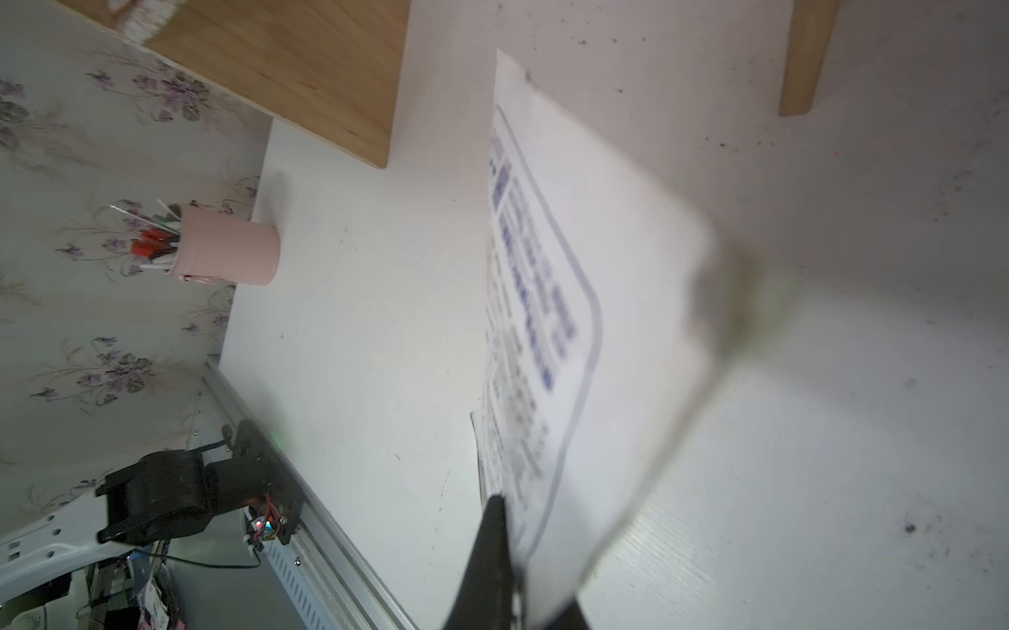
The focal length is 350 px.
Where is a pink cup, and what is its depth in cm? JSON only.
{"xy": [229, 248], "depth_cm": 49.0}
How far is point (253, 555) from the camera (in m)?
0.509
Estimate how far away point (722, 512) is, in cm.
20.9
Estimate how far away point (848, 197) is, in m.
0.188
